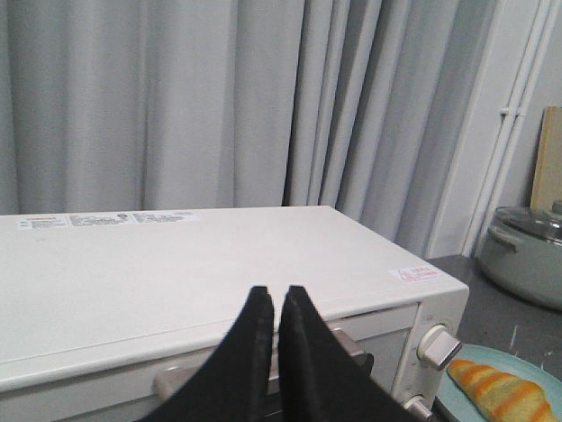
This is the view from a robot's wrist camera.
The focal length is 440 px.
pixel (494, 229) depth beyond pixel (85, 225) = 55.4cm
pixel (150, 349) distance to camera = 24.0cm
proximity winner pixel (129, 407) vs pixel (13, 370) = pixel (13, 370)
pixel (12, 228) or pixel (448, 262) nearer camera = pixel (12, 228)
line length pixel (129, 407) to pixel (85, 225) = 17.9cm
